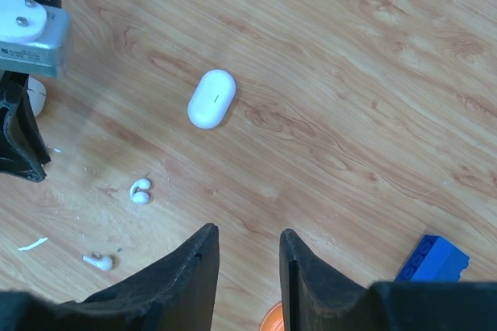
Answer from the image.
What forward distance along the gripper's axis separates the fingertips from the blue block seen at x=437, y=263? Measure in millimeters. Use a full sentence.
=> Measured along the approach axis, the fingertips are short of the blue block seen at x=437, y=263 by 86mm.
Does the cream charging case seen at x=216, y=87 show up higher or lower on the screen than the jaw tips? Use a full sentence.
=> The cream charging case seen at x=216, y=87 is higher in the picture.
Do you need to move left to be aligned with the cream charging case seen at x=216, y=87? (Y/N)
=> Y.
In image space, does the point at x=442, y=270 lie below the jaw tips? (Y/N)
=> Y.
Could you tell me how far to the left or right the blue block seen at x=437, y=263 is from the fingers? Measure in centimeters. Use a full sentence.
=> The arm's lateral step to align the jaws with the blue block seen at x=437, y=263 is 18.4cm right.
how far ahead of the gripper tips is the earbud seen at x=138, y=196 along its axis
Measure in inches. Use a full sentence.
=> Depth-wise, along the approach, the earbud seen at x=138, y=196 lies in front of the fingers by 5.9in.
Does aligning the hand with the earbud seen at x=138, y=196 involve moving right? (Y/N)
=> N.
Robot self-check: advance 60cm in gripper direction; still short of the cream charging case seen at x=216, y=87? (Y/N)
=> N.
